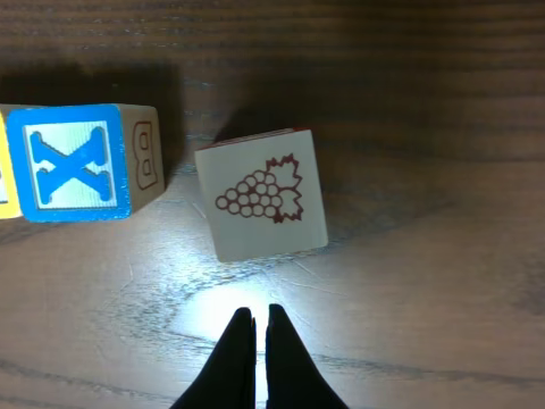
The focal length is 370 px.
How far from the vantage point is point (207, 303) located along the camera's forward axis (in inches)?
5.21

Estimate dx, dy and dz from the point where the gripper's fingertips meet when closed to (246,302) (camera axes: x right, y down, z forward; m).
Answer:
(-0.004, 0.001, 0.037)

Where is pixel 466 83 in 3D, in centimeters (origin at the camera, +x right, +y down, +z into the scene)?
(5.9, -3.7, 11.5)

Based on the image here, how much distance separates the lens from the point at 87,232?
4.99 inches

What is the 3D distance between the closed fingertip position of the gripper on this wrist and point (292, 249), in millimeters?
25

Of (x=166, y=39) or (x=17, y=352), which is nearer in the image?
(x=166, y=39)

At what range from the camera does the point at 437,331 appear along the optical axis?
0.438 ft

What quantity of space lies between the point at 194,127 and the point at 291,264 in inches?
2.22

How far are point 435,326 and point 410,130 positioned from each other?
70 mm

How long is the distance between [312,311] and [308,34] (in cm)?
9.2

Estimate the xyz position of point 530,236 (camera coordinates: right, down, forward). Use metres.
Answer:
(0.085, 0.011, 0.126)

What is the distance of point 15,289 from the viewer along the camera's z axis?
0.132 metres

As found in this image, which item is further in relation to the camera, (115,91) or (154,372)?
(154,372)

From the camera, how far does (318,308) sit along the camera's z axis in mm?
132

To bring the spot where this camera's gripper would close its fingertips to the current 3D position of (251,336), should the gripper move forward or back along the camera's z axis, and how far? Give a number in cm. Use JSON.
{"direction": "back", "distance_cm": 1.7}

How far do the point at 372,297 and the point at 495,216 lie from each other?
0.158 ft

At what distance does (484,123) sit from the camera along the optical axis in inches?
4.63

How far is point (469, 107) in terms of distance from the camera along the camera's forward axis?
0.117m

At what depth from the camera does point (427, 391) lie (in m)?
0.139

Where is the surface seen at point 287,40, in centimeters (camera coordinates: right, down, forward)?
(0.5, -5.0, 11.3)

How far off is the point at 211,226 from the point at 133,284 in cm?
5.6

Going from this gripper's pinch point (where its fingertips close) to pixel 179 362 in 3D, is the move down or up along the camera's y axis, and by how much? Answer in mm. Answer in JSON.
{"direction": "down", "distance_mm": 26}

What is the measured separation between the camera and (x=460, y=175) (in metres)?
0.121

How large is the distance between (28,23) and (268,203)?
9.7 cm
